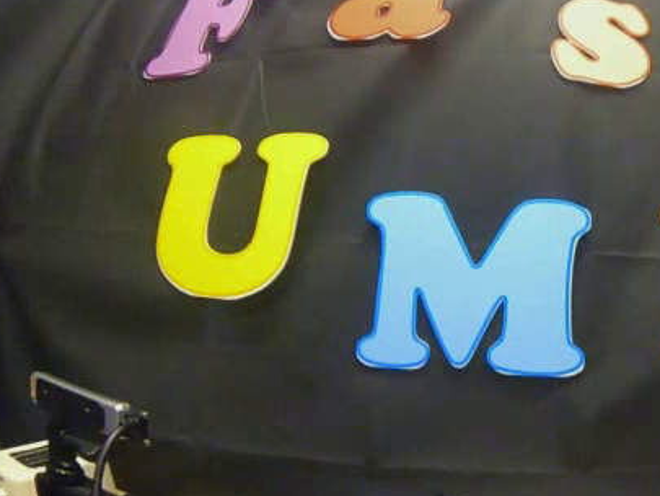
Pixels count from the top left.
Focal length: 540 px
camera depth of the spot at pixel (416, 354) (m) = 0.744
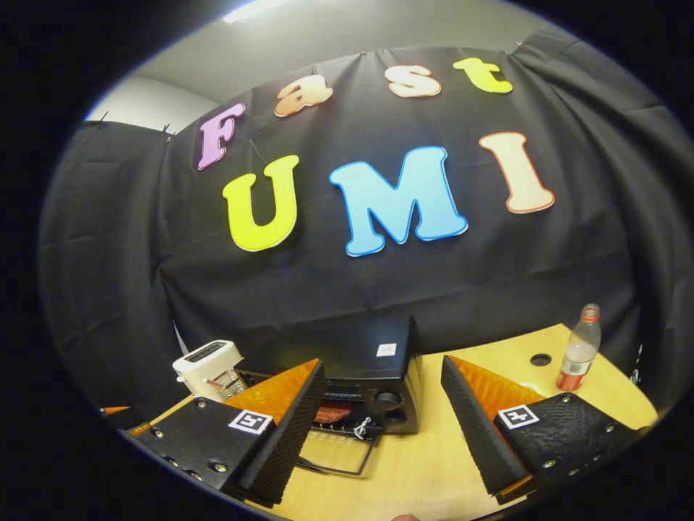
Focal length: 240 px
camera depth of the spot at pixel (366, 382) (m) = 0.262
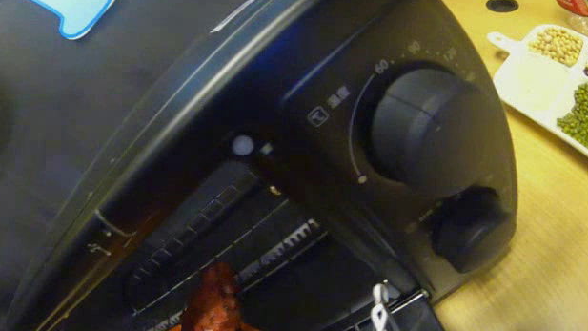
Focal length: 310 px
camera depth of the spot at pixel (46, 20) (m) = 0.280
